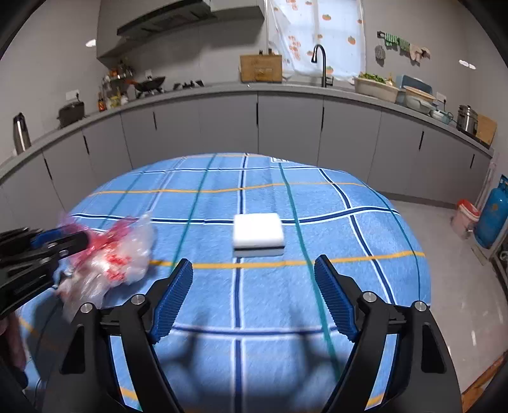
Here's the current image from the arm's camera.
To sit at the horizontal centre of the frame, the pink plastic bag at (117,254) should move right.
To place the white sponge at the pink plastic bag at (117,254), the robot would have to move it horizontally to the left in the image.
